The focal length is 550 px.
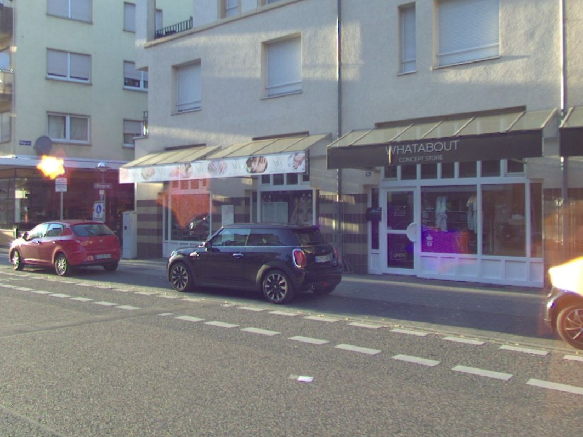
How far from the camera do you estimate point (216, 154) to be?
16415 millimetres

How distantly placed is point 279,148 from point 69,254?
6.38 m

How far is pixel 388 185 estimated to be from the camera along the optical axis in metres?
13.9

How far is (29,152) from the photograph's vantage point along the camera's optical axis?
25.0m

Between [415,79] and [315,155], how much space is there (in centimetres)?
322

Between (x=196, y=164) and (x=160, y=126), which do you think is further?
(x=160, y=126)

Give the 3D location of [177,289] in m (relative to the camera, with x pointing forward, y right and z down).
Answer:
(11.21, -2.37, 1.43)

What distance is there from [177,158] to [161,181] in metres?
2.01

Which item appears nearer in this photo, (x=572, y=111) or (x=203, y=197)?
(x=572, y=111)

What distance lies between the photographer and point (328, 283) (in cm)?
1015

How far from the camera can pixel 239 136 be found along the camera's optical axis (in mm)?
16434

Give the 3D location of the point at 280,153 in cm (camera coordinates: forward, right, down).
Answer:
(1591, -33, -184)

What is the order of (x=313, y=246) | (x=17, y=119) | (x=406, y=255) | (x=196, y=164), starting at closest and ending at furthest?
(x=313, y=246) < (x=406, y=255) < (x=196, y=164) < (x=17, y=119)

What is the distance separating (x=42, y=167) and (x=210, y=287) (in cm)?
1645

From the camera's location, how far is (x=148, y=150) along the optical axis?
18923mm

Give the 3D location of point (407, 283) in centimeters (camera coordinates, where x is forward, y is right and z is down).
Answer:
(1283, 261, 142)

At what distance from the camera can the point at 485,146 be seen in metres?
11.0

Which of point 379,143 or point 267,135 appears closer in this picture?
point 379,143

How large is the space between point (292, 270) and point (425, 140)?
424cm

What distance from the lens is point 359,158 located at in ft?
41.2

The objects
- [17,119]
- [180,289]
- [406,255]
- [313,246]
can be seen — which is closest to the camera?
[313,246]

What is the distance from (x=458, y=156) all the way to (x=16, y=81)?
21.7 meters

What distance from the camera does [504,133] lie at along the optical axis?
483 inches
